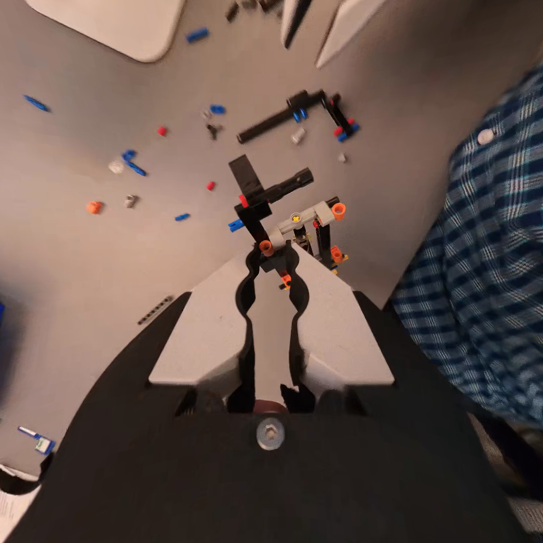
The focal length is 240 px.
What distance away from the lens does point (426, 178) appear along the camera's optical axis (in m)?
0.263

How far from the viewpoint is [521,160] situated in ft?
0.533

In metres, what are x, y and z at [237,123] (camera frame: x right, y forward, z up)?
(-0.038, 0.263, 0.167)

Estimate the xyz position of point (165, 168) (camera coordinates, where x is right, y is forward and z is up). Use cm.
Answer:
(-12.4, 27.6, 12.1)

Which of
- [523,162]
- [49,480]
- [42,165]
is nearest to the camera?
[49,480]

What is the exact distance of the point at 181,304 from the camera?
3.46 inches

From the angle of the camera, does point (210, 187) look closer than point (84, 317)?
Yes

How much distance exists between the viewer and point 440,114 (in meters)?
0.250

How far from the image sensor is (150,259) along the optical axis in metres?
0.297

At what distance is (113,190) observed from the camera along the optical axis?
0.283m

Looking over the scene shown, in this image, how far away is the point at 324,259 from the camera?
169 mm

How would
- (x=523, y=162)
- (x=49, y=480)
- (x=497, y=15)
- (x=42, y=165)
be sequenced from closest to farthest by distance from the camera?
(x=49, y=480), (x=523, y=162), (x=497, y=15), (x=42, y=165)

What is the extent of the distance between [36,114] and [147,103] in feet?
0.437

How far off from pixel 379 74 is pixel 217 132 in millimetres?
183

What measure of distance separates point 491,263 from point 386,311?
13.7cm

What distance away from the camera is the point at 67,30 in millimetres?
254

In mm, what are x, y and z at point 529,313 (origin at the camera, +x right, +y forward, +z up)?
(201, 183, -32)

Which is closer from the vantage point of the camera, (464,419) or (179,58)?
(464,419)

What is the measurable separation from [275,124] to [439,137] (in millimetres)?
179

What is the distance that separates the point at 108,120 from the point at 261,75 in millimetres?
182

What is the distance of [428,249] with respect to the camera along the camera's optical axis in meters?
0.280

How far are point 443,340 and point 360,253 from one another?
140 mm

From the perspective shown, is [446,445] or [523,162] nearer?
[446,445]
